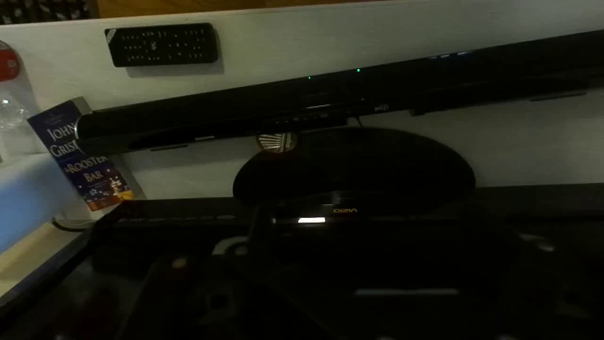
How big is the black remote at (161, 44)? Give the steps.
True size ≈ 16.2 cm
Edge pixels: (109, 47), (216, 42)
Size in pixels = √((216 - 109)² + (47 - 42)²) = 107 px
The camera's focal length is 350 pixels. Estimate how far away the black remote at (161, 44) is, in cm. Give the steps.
Depth = focal length × true size / size in pixels = 350 × 16.2 / 107 = 53.0 cm
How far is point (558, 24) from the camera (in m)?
0.456
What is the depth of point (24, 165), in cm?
59.3
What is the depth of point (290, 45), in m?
0.509
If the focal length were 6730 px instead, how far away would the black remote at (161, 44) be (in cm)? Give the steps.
Depth = focal length × true size / size in pixels = 6730 × 16.2 / 107 = 1018.9 cm
